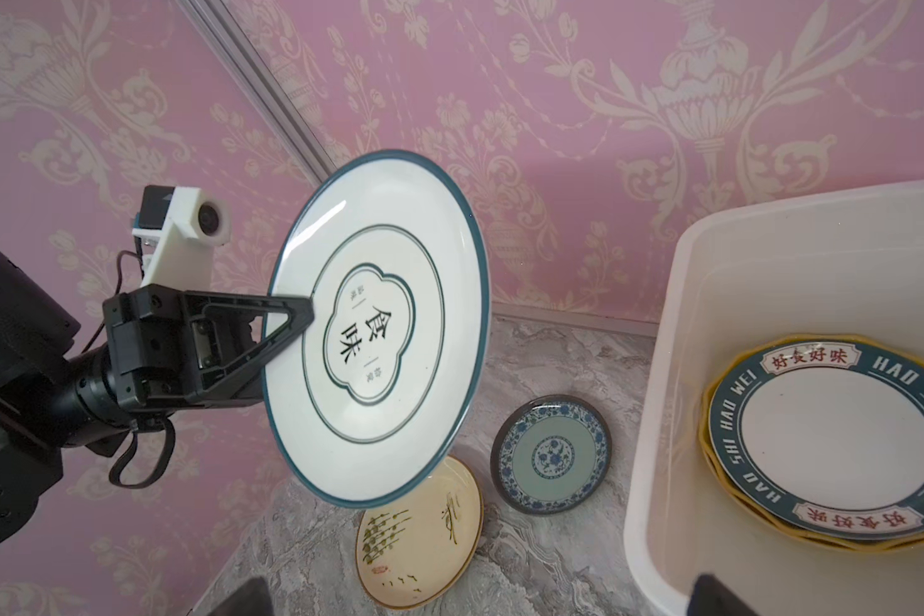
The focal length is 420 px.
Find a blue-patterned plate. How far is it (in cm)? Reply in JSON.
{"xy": [551, 453], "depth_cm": 52.4}
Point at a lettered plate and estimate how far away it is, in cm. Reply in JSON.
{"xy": [844, 437], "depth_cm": 36.8}
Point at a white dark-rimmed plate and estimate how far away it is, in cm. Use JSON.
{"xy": [370, 385], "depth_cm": 23.0}
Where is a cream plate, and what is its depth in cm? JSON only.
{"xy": [417, 537], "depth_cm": 53.4}
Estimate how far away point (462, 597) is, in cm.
47.1
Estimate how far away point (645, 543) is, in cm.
25.8
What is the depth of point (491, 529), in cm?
50.4
